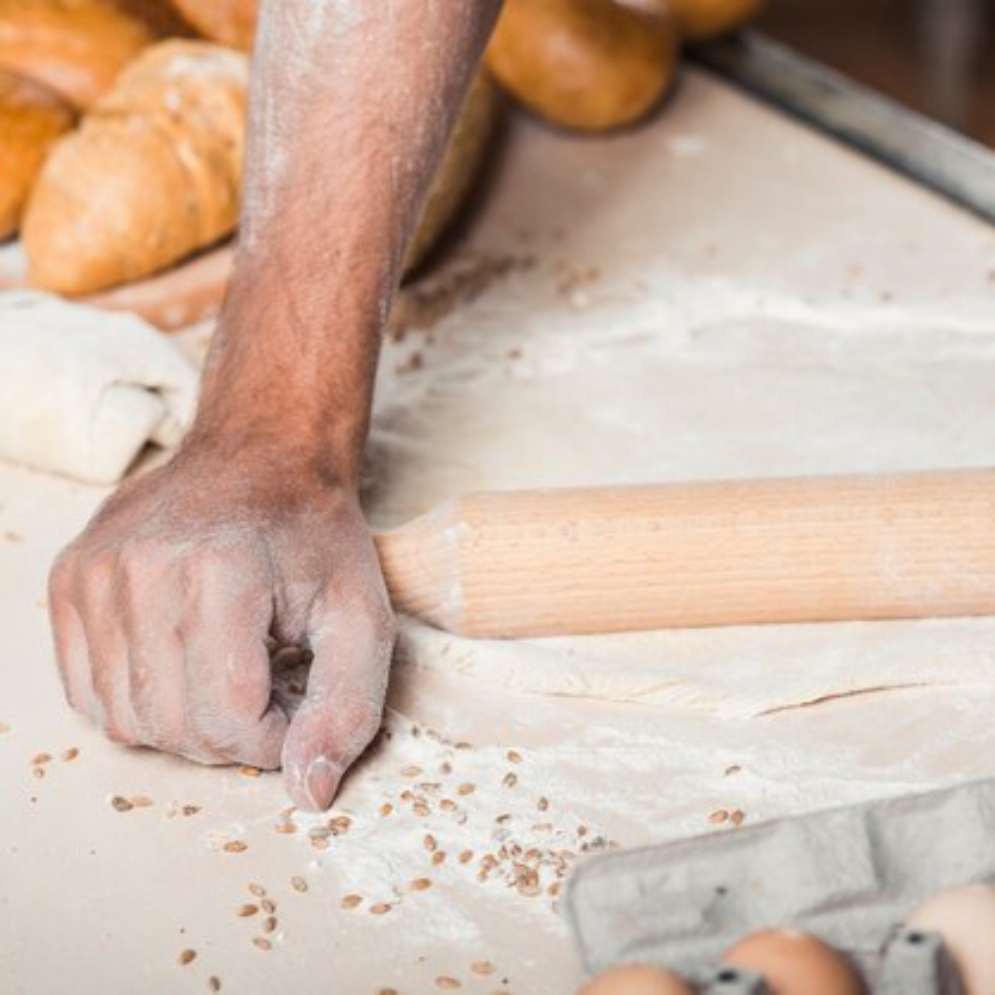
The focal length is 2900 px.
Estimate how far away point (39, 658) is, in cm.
98.3
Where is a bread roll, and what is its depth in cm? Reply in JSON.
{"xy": [144, 172], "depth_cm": 116.5}
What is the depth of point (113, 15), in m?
1.261
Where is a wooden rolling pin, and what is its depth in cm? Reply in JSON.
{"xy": [770, 551], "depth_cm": 96.7}
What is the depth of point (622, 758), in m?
0.926
